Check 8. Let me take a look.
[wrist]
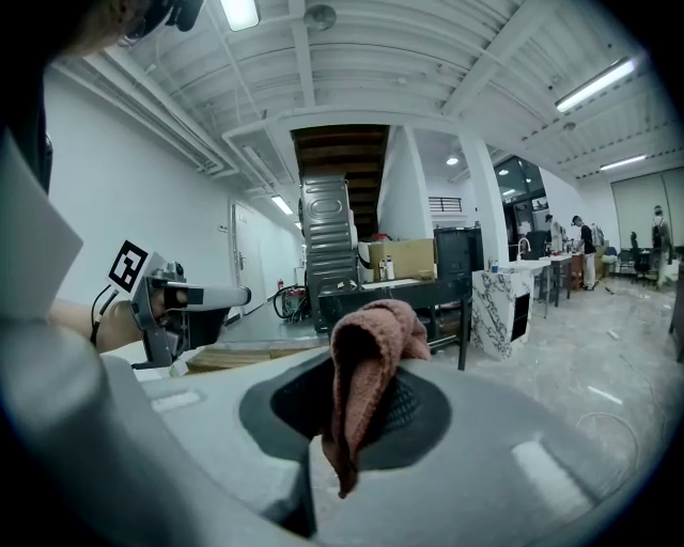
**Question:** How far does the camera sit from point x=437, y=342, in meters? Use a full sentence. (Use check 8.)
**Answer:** Seen from the camera, point x=437, y=342 lies at a depth of 1.07 m.

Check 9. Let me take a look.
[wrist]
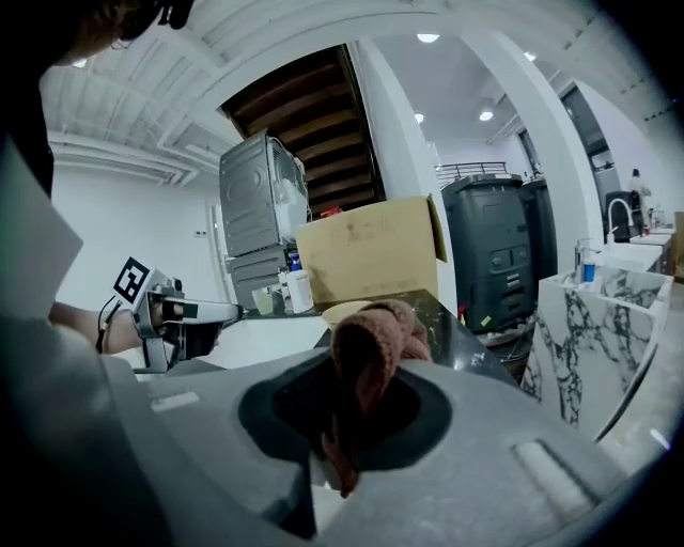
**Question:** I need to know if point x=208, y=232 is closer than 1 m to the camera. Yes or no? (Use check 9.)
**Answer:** No.

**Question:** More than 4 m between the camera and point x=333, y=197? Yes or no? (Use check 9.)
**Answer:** No.

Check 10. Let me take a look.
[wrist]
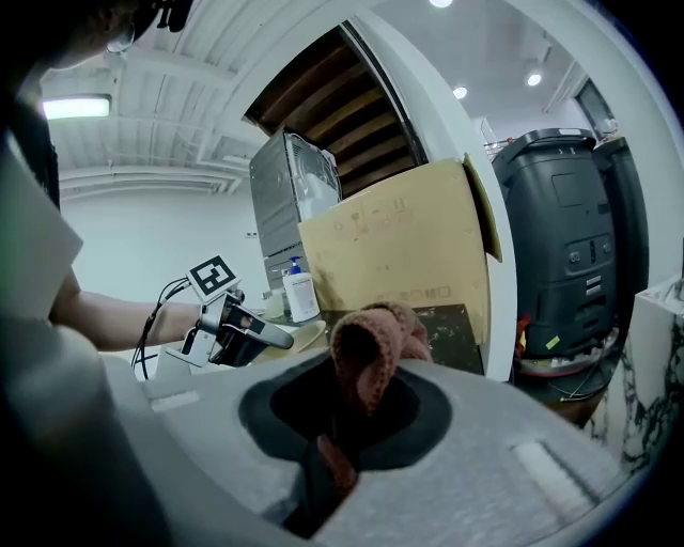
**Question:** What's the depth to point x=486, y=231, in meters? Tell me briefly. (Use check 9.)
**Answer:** Looking through the camera, point x=486, y=231 is about 0.71 m away.

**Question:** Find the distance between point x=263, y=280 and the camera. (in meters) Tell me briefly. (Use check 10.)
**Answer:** The camera is separated from point x=263, y=280 by 2.60 m.

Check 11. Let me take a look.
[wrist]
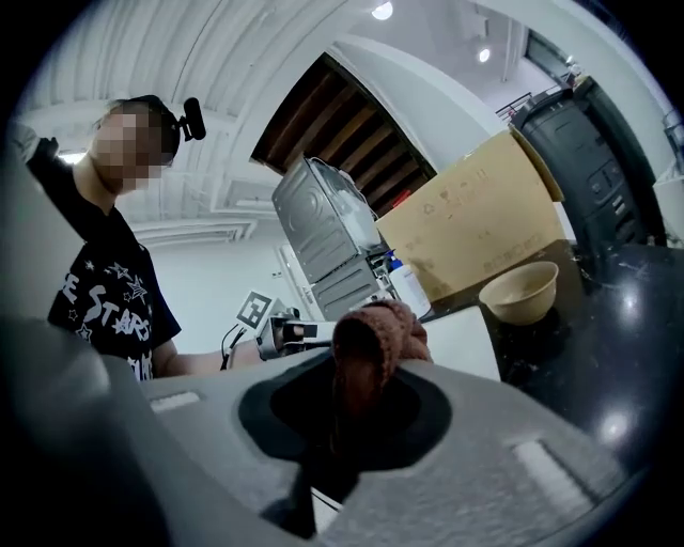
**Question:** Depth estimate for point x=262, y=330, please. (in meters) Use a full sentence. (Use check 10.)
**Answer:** Seen from the camera, point x=262, y=330 lies at a depth of 0.22 m.

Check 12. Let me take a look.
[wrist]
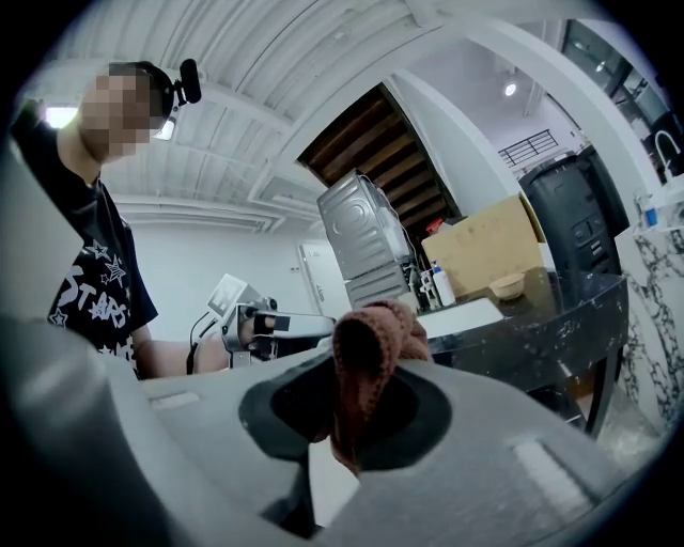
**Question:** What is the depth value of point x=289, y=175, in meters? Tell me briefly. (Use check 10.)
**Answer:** Point x=289, y=175 lies at roughly 0.88 m from the camera.

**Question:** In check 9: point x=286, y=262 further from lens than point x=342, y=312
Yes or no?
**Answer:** Yes.

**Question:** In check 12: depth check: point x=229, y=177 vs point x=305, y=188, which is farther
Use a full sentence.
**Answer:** When point x=229, y=177 and point x=305, y=188 are compared by camera distance, the farther is point x=305, y=188.

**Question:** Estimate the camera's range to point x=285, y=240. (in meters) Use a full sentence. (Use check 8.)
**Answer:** The estimated depth of point x=285, y=240 from the camera is 4.00 m.

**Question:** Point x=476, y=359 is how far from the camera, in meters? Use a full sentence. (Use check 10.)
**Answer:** Seen from the camera, point x=476, y=359 lies at a depth of 0.16 m.

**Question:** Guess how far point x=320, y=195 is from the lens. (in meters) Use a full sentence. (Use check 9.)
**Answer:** Seen from the camera, point x=320, y=195 lies at a depth of 2.20 m.

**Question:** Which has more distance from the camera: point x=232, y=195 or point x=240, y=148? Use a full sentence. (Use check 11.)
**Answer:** As for point x=240, y=148 and point x=232, y=195, the farther away is point x=232, y=195.

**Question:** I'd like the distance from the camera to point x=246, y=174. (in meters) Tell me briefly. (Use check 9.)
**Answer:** The depth of point x=246, y=174 is 0.91 m.

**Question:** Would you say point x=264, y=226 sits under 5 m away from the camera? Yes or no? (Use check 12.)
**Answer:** Yes.

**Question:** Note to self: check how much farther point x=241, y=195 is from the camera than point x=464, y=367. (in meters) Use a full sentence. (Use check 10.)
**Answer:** The depth of point x=241, y=195 minus the depth of point x=464, y=367 comes out to 2.23 m.

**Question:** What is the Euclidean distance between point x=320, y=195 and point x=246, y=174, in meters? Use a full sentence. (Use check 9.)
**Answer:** A string stretched from point x=320, y=195 to point x=246, y=174 would measure 1.40 m.

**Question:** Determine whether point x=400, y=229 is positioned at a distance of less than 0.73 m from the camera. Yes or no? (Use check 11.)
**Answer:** Yes.

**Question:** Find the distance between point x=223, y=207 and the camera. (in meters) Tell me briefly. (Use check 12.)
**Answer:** The range from the camera to point x=223, y=207 is 1.71 m.

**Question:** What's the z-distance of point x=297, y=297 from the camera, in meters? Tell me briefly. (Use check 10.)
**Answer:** The range from the camera to point x=297, y=297 is 0.47 m.

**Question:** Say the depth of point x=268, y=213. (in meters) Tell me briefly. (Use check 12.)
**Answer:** In camera coordinates, point x=268, y=213 has a depth of 2.22 m.

